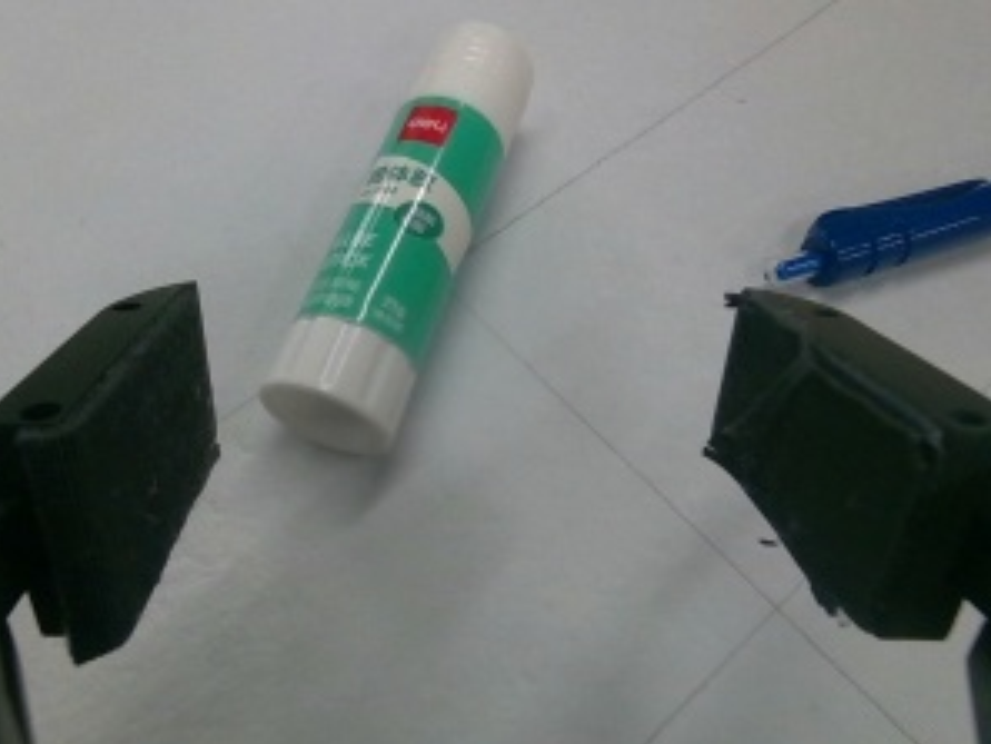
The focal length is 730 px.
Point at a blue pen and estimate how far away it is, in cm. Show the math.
Location: (945, 208)
Edges: (940, 190), (954, 245)
Span in the image = sqrt((954 - 940)**2 + (245 - 190)**2) = 57 px
True span ~ 1.3 cm
Depth = focal length * true span / span in the image = 730 * 1.3 / 57 = 16.6 cm
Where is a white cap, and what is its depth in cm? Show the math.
Location: (478, 75)
Edges: (438, 50), (525, 100)
Span in the image = sqrt((525 - 438)**2 + (100 - 50)**2) = 100 px
True span ~ 2.1 cm
Depth = focal length * true span / span in the image = 730 * 2.1 / 100 = 15.3 cm
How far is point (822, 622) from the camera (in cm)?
12.4
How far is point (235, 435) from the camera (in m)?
0.141
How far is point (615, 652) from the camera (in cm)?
12.2
